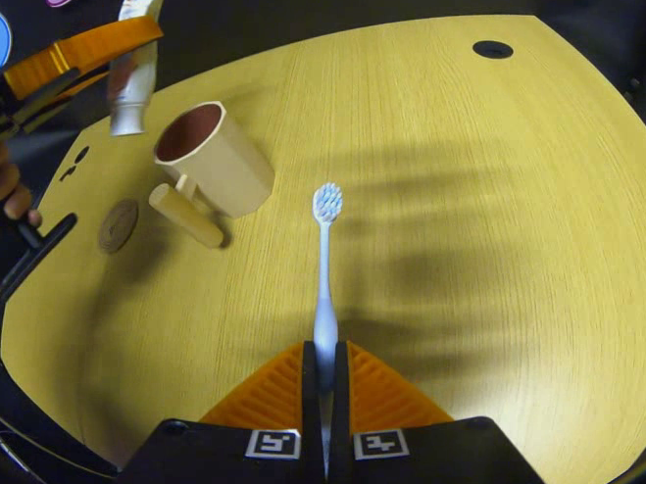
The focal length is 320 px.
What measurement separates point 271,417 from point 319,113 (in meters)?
0.339

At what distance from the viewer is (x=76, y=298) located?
1.150 feet

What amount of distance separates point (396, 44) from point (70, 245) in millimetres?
633

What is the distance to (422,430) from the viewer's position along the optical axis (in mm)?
71

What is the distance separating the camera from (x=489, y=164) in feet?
0.787

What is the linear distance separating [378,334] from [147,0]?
0.338 metres

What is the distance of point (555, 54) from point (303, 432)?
19.64 inches

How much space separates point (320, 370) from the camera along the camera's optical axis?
0.419ft

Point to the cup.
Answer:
(213, 156)

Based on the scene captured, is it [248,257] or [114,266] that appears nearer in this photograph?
[248,257]

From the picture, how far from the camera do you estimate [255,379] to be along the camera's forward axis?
111 mm

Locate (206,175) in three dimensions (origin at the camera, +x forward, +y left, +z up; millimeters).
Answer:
(244, 97, 61)

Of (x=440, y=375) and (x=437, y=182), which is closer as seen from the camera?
(x=440, y=375)

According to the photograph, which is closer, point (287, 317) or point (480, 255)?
point (480, 255)

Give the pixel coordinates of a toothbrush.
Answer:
(325, 280)

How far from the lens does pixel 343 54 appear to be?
14.81 inches

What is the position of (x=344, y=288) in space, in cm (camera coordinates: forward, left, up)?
(24.0, -1.7, -4.1)

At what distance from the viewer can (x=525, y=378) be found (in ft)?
0.545

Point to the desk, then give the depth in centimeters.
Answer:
(478, 173), 24.0 centimeters

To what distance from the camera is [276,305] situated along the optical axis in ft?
0.831

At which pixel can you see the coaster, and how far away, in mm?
(118, 225), 376 mm
